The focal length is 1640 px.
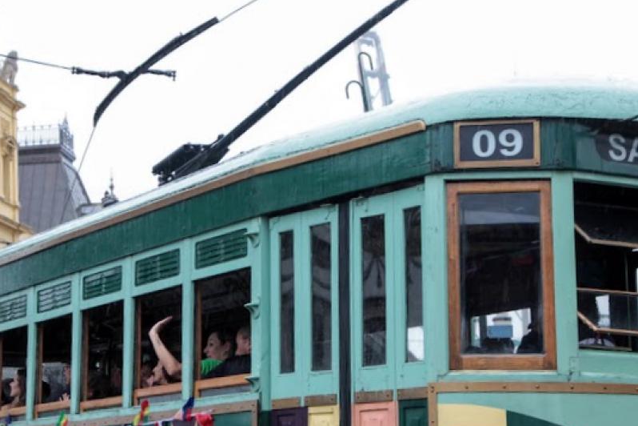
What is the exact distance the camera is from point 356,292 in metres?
7.48

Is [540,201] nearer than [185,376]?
Yes

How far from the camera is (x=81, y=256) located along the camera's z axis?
9838 mm

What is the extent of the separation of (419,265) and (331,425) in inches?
35.1

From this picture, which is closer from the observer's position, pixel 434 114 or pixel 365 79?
pixel 434 114

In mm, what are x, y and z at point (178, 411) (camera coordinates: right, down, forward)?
(-739, 1047, 8605)

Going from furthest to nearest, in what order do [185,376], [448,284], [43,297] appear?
1. [43,297]
2. [185,376]
3. [448,284]

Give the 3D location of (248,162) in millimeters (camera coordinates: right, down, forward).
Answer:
(-356, -256, 8264)

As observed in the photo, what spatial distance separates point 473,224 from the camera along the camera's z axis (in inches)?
280

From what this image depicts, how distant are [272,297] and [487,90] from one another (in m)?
1.54

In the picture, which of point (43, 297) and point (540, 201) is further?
point (43, 297)

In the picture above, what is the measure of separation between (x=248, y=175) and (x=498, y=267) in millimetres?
1613

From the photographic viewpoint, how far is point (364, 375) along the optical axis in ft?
24.2

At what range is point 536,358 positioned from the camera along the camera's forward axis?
694 centimetres

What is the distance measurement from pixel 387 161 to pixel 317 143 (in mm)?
561

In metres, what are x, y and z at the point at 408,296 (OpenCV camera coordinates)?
(0.39, 0.37, 7.25)

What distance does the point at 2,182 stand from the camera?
5253cm

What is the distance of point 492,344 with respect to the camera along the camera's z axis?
277 inches

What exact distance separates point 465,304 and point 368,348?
57 centimetres

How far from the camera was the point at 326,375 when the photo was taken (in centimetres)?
758

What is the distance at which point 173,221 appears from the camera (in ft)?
29.0

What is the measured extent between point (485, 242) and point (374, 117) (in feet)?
2.93

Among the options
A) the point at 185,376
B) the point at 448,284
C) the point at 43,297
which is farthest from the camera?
the point at 43,297
